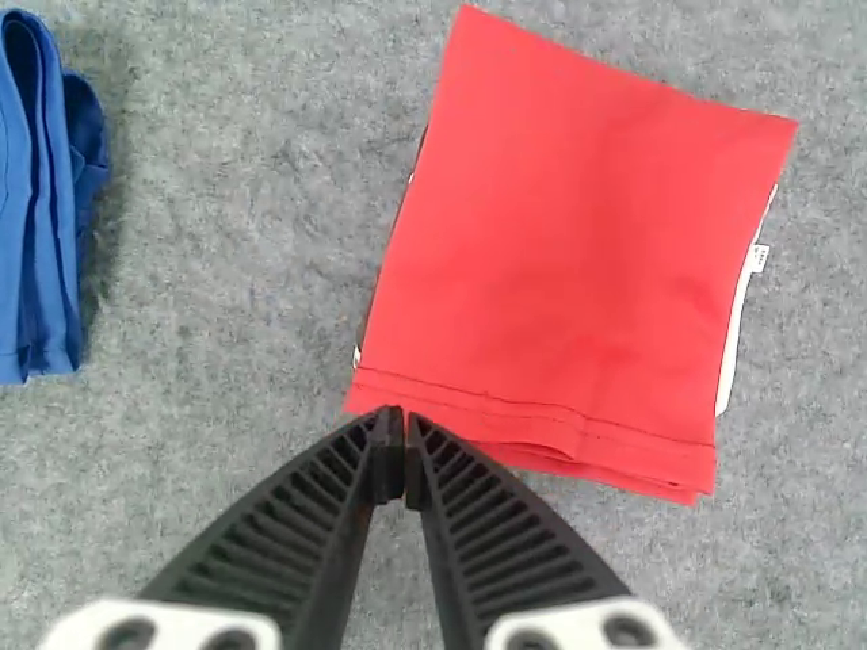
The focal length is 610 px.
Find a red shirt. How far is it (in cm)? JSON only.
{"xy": [581, 257], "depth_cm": 25.2}
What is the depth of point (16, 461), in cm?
26.5
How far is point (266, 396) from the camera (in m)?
0.287
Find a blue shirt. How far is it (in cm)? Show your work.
Pixel: (33, 203)
Edges: (54, 45), (54, 373)
Size in pixels = 373 - 45 = 328 px
Real size ≈ 13.3 cm
Distance = focal length × real size / size in pixels = 610 × 13.3 / 328 = 24.7 cm
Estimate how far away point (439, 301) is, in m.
0.240
